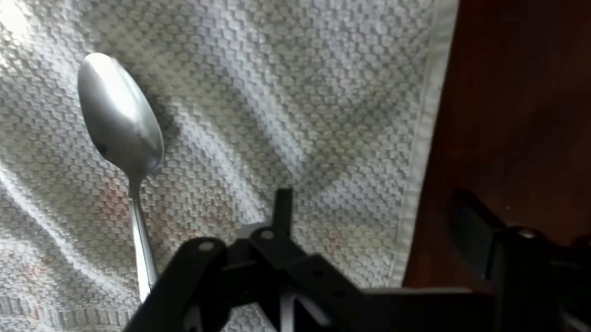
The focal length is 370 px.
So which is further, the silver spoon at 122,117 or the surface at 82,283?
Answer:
the surface at 82,283
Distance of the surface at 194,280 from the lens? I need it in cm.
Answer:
9.8 cm
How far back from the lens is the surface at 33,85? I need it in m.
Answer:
0.160 m
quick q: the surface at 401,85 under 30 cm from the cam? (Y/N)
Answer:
Y
